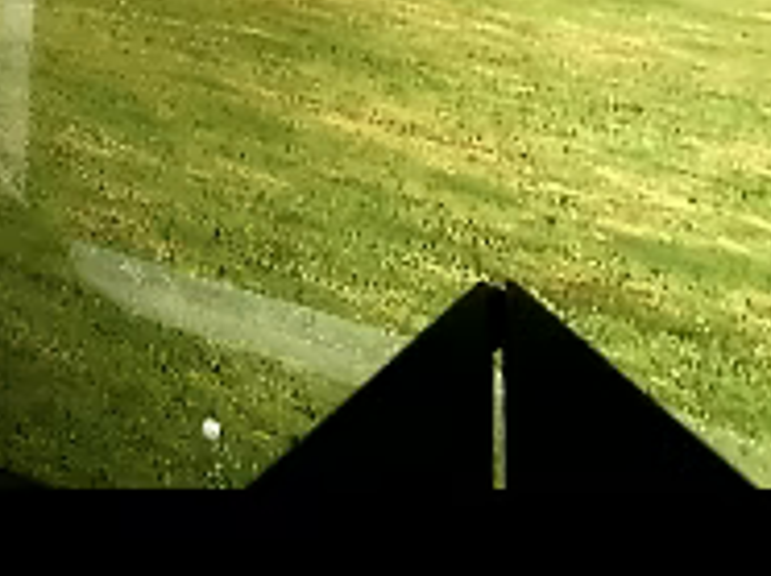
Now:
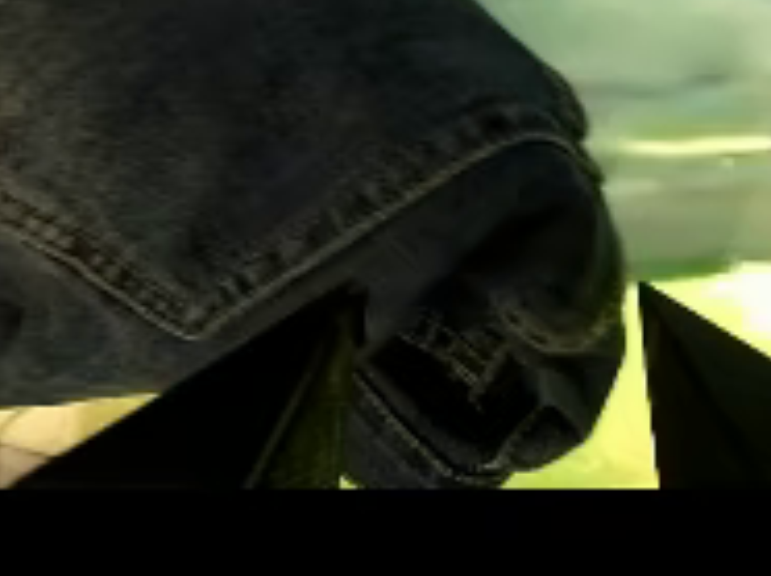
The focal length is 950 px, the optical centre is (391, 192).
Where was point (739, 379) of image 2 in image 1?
on the gripper
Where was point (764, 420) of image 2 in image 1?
on the gripper
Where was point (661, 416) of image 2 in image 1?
on the gripper
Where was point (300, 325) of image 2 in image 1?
on the gripper
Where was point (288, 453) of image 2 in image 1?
on the gripper
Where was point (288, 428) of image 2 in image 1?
on the gripper
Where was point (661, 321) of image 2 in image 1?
on the gripper
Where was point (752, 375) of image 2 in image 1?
on the gripper
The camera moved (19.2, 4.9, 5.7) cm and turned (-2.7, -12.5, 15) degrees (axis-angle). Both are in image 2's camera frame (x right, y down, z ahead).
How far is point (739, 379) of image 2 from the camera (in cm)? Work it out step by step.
In image 1: it moves with the camera, so can't triangulate
Depth by eye ~ 12.6 cm
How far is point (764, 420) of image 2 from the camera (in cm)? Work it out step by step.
In image 1: it moves with the camera, so can't triangulate
Depth by eye ~ 11.4 cm
